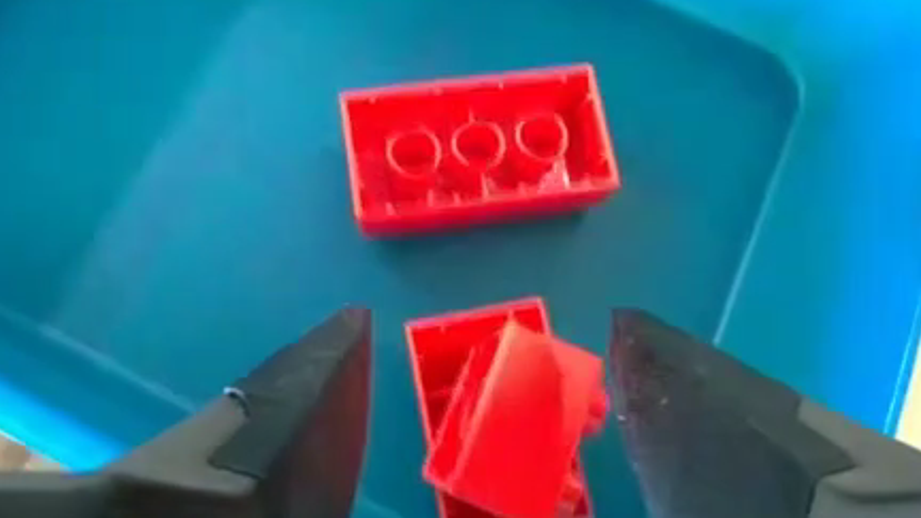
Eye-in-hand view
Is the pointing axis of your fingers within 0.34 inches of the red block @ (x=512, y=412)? Nope
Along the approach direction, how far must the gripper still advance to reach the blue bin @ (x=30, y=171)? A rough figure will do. 0.08 metres
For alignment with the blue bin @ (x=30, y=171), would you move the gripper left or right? Left
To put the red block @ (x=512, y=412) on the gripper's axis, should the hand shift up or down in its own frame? Down
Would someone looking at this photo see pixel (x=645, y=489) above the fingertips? Nope
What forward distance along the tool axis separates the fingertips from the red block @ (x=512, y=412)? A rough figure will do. 0.01 metres
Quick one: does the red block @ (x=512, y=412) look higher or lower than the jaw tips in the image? Lower
